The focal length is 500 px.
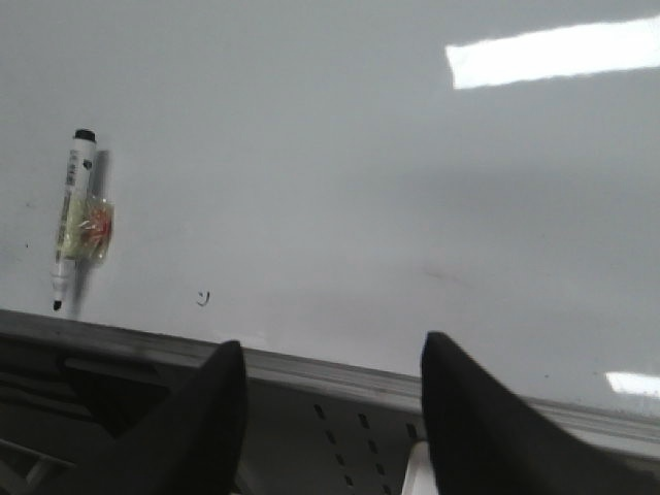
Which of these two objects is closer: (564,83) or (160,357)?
(564,83)

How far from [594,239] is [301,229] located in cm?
16.4

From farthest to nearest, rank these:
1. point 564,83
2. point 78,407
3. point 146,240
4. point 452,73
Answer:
point 78,407, point 146,240, point 452,73, point 564,83

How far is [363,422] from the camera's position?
0.418 metres

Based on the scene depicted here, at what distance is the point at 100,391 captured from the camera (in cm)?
57.9

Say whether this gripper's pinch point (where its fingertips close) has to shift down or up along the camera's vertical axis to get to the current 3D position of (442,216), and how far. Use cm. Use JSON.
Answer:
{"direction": "up", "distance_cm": 4.4}

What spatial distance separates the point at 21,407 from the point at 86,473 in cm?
73.3

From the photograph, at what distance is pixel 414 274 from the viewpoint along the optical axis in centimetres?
28.9

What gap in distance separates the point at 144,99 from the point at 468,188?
0.816ft

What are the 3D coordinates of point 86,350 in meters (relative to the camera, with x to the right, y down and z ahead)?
(-0.179, 0.082, 0.367)

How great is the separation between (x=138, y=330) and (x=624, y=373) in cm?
29.8

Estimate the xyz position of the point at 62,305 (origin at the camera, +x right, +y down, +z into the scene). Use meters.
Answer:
(-0.205, 0.052, 0.384)

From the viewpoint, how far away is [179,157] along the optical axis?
0.362 metres

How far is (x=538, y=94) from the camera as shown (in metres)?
0.274

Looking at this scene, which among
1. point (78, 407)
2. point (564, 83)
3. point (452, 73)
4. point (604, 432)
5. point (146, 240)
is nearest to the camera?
point (604, 432)

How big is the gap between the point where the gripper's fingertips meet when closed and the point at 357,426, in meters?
0.333

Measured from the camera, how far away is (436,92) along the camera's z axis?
296 mm

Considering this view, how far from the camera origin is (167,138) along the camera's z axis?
14.47 inches

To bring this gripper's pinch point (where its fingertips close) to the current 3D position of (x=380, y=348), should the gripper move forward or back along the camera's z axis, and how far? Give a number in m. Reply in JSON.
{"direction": "forward", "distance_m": 0.174}

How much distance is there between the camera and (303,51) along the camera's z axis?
13.06 inches

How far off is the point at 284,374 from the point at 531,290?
150 millimetres

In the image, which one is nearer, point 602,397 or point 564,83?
point 602,397

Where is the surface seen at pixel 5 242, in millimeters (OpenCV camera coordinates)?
(-270, 5, 418)

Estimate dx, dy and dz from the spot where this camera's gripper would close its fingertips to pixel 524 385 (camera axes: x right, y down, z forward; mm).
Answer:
(97, 44, 144)

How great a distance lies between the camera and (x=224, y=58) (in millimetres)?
355

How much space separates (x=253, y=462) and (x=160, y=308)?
0.291 meters

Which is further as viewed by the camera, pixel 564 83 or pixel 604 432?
pixel 564 83
